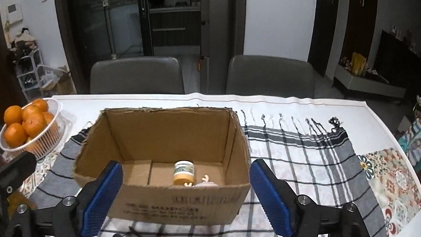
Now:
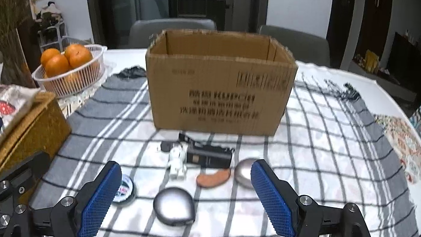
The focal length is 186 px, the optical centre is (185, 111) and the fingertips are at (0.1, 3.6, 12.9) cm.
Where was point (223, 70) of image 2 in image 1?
[154, 195]
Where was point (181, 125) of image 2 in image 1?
[131, 218]
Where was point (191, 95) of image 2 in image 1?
[128, 205]
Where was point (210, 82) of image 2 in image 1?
[144, 201]
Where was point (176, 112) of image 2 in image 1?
[120, 212]
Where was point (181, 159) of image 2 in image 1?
out of view
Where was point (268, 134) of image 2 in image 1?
[224, 223]
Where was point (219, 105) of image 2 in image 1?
[161, 213]
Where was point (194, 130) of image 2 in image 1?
[145, 221]
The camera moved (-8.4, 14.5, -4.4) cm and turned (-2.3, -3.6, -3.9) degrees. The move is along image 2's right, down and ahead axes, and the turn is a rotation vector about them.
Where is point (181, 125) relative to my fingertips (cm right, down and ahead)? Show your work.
In image 1: (131, 218)
Lens distortion: too large to triangulate
Estimated depth ~ 33.3 cm
Right of the camera ~ -0.6 cm
Down from the camera ~ 2.4 cm
Offset = (right, down, depth) - fingertips = (-0.6, 2.4, 33.3) - (0.1, 3.6, 12.9) = (-0.7, -1.2, 20.4) cm
Would the fingertips close on that exact spot? no
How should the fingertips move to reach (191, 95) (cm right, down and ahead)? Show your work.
In image 1: (128, 205)
Lens distortion: too large to triangulate
Estimated depth ~ 28.7 cm
Right of the camera = (x - centre x) * depth / focal length = (191 - 185) * 28.7 / 186 = 0.9 cm
Down from the camera = (y - centre y) * depth / focal length = (95 - 111) * 28.7 / 186 = -2.5 cm
Offset = (right, down, depth) - fingertips = (0.9, -2.5, 28.7) - (0.1, 3.6, 12.9) = (0.8, -6.1, 15.8) cm
Would the fingertips close on that exact spot? no
